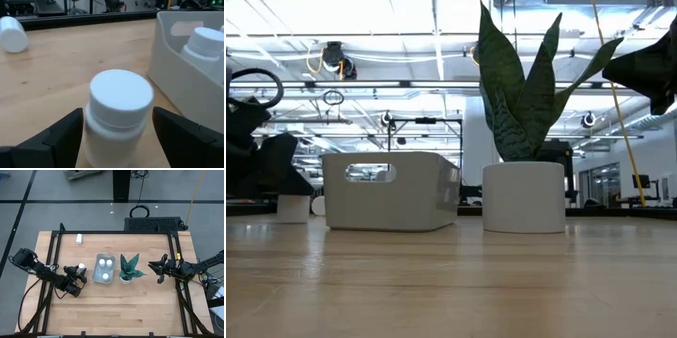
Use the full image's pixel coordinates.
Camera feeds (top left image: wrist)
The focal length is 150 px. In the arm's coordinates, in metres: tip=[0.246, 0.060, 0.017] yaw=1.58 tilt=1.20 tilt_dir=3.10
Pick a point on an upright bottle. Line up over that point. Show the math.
Upright bottle: pixel (118, 114)
Spot straight below the gripper: (116, 112)
Gap right in the picture: about -0.005 m
Gap up in the picture: about -0.023 m
Picture right, in the arm's axes = (cos(yaw), sin(yaw)) = (cos(1.58), sin(1.58)) = (-0.009, 1.000)
Picture up, in the arm's axes = (-sin(yaw), cos(yaw)) = (-1.000, -0.009)
Move = gap right * picture right + gap up * picture up = -0.005 * (-0.009, 1.000) + (-0.023) * (-1.000, -0.009) = (0.023, -0.005) m
Goal = tip + move = (0.246, 0.060) + (0.023, -0.005) = (0.269, 0.055) m
Length of the move = sqrt(0.023^2 + (-0.005)^2) = 0.024 m
Lined up before the move (within 0.02 m)? 0.024 >= 0.02, so no
